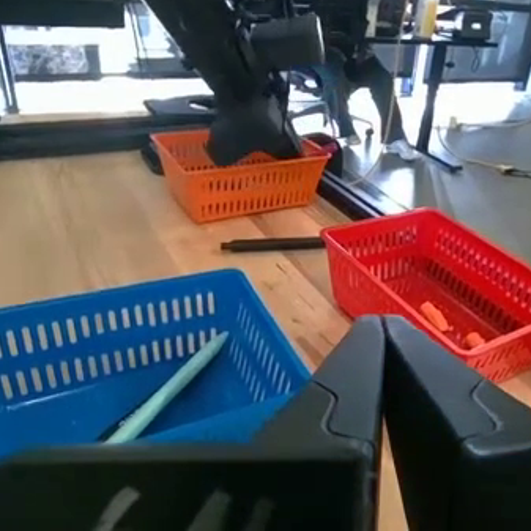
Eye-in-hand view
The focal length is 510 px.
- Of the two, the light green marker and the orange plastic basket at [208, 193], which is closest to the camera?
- The light green marker.
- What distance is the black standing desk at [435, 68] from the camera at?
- 128.0 in.
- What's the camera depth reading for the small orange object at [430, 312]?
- 14.9 in.
